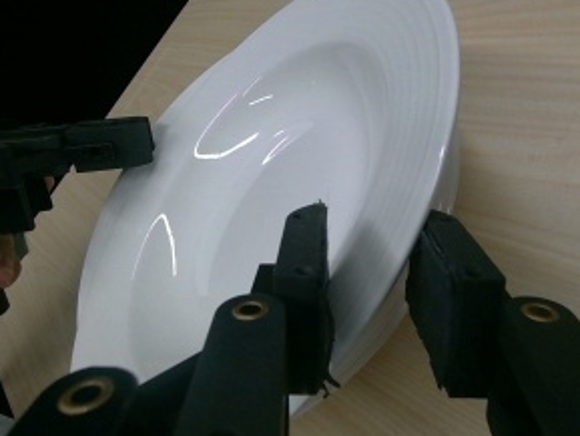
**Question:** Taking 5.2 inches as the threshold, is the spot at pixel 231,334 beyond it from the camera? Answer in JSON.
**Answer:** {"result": false}

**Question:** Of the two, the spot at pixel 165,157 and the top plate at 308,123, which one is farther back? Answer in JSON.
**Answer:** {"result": "spot at pixel 165,157"}

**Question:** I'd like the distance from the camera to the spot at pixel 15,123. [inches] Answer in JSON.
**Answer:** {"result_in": 10.5}

